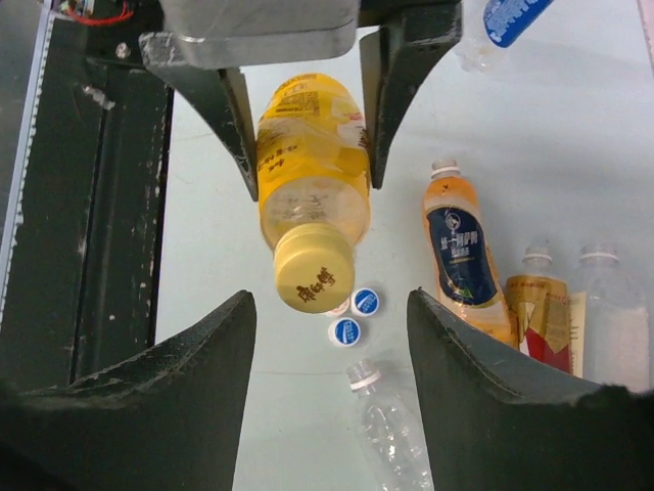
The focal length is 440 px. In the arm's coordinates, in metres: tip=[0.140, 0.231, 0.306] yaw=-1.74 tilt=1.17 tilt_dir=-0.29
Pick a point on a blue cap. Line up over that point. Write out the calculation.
Blue cap: pixel (365, 299)
Spot straight below the gripper: (321, 304)
Offset right in the picture ≈ 0.112 m
Offset up in the picture ≈ 0.047 m
Picture right, in the arm's axes = (cos(yaw), sin(yaw)) = (cos(-1.74), sin(-1.74)) = (-0.168, -0.986)
Picture up, in the arm's axes = (-sin(yaw), cos(yaw)) = (0.986, -0.168)
Move = offset right * picture right + offset up * picture up = 0.112 * (-0.168, -0.986) + 0.047 * (0.986, -0.168) = (0.028, -0.118) m
Target = tip + move = (0.140, 0.231) + (0.028, -0.118) = (0.168, 0.113) m
Distance to move = sqrt(0.028^2 + (-0.118)^2) = 0.121 m
Lined up already (within 0.02 m)? 0.121 >= 0.02, so no
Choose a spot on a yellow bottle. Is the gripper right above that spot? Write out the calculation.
Yellow bottle: pixel (311, 138)
Spot straight below the gripper: (321, 304)
Offset right in the picture ≈ 0.004 m
Offset up in the picture ≈ 0.088 m
Picture right, in the arm's axes = (cos(yaw), sin(yaw)) = (cos(-1.74), sin(-1.74)) = (-0.168, -0.986)
Picture up, in the arm's axes = (-sin(yaw), cos(yaw)) = (0.986, -0.168)
Move = offset right * picture right + offset up * picture up = 0.004 * (-0.168, -0.986) + 0.088 * (0.986, -0.168) = (0.086, -0.019) m
Target = tip + move = (0.140, 0.231) + (0.086, -0.019) = (0.226, 0.212) m
Distance to move = sqrt(0.086^2 + (-0.019)^2) = 0.088 m
Lined up (within 0.02 m)? 0.088 >= 0.02, so no
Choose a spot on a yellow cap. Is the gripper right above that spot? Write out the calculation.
Yellow cap: pixel (314, 260)
Spot straight below the gripper: (321, 304)
Offset right in the picture ≈ -0.004 m
Offset up in the picture ≈ 0.014 m
Picture right, in the arm's axes = (cos(yaw), sin(yaw)) = (cos(-1.74), sin(-1.74)) = (-0.168, -0.986)
Picture up, in the arm's axes = (-sin(yaw), cos(yaw)) = (0.986, -0.168)
Move = offset right * picture right + offset up * picture up = -0.004 * (-0.168, -0.986) + 0.014 * (0.986, -0.168) = (0.014, 0.002) m
Target = tip + move = (0.140, 0.231) + (0.014, 0.002) = (0.154, 0.233) m
Distance to move = sqrt(0.014^2 + 0.002^2) = 0.014 m
Lined up (within 0.02 m)? 0.014 < 0.02, so yes
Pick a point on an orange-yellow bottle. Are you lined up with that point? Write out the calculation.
Orange-yellow bottle: pixel (470, 297)
Spot straight below the gripper: (321, 304)
Offset right in the picture ≈ 0.210 m
Offset up in the picture ≈ 0.047 m
Picture right, in the arm's axes = (cos(yaw), sin(yaw)) = (cos(-1.74), sin(-1.74)) = (-0.168, -0.986)
Picture up, in the arm's axes = (-sin(yaw), cos(yaw)) = (0.986, -0.168)
Move = offset right * picture right + offset up * picture up = 0.210 * (-0.168, -0.986) + 0.047 * (0.986, -0.168) = (0.011, -0.215) m
Target = tip + move = (0.140, 0.231) + (0.011, -0.215) = (0.151, 0.016) m
Distance to move = sqrt(0.011^2 + (-0.215)^2) = 0.215 m
Lined up (within 0.02 m)? 0.215 >= 0.02, so no
